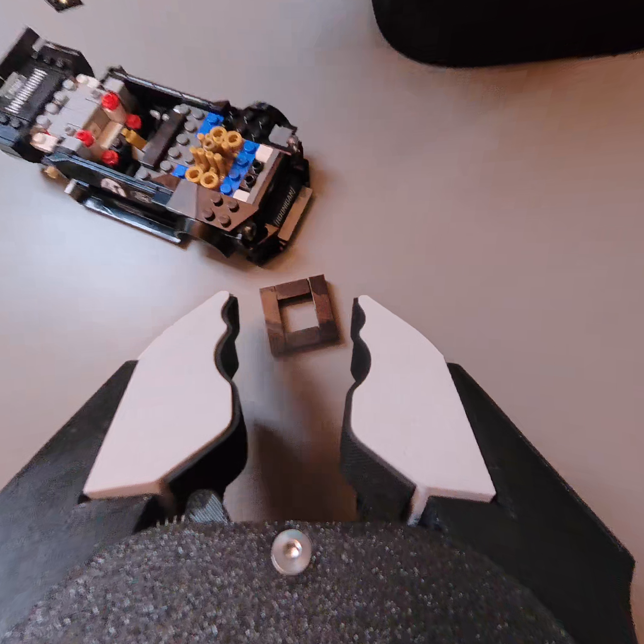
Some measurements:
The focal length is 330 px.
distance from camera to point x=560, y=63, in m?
The depth is 0.201 m.

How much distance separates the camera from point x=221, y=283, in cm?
16.5 cm from the camera.

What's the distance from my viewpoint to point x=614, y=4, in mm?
Roughly 188 mm.

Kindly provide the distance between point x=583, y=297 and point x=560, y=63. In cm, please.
Roughly 14.1 cm in a straight line.

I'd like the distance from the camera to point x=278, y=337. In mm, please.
155 mm.

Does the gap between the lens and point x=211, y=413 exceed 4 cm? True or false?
True

